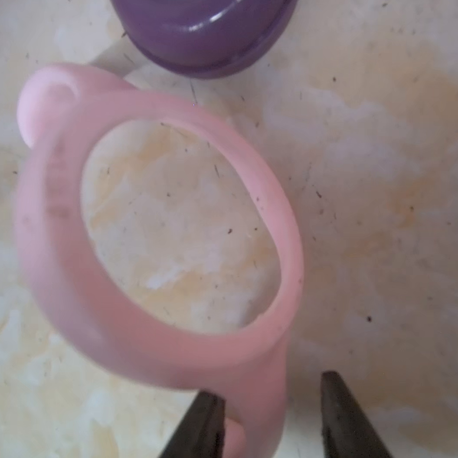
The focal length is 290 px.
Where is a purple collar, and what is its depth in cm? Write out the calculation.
Pixel: (203, 31)
Edge pixels: (123, 27), (285, 27)
Size in the image = 285 − 123 = 162 px
Physical size ≈ 5.4 cm
Distance from the camera = focal length × physical size / size in the image = 290 × 5.4 / 162 = 9.7 cm
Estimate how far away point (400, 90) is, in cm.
9.6
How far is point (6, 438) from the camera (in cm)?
13.7
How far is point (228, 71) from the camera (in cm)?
10.2
